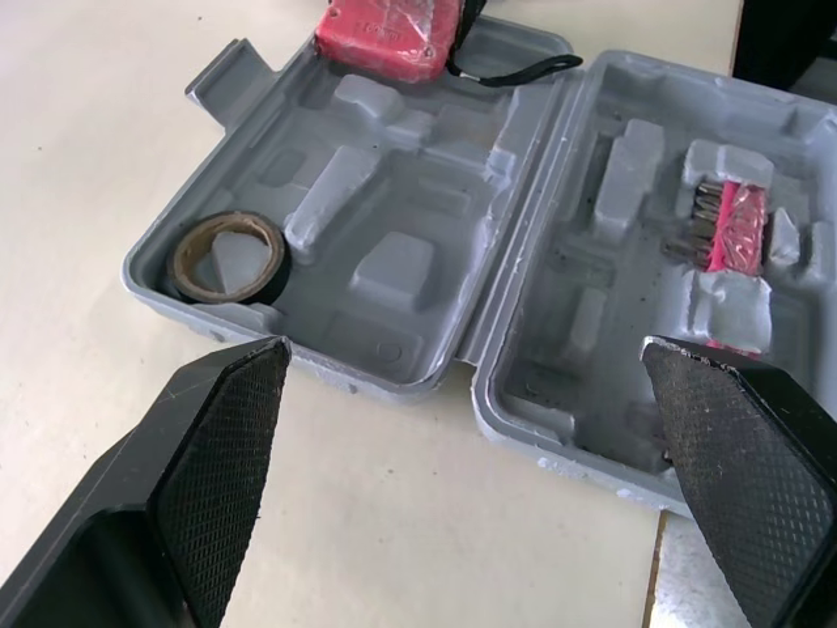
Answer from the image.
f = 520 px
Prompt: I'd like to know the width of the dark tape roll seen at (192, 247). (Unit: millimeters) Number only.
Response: 43

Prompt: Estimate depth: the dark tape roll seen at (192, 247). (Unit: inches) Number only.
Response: 7.5

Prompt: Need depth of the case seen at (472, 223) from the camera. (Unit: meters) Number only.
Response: 0.206

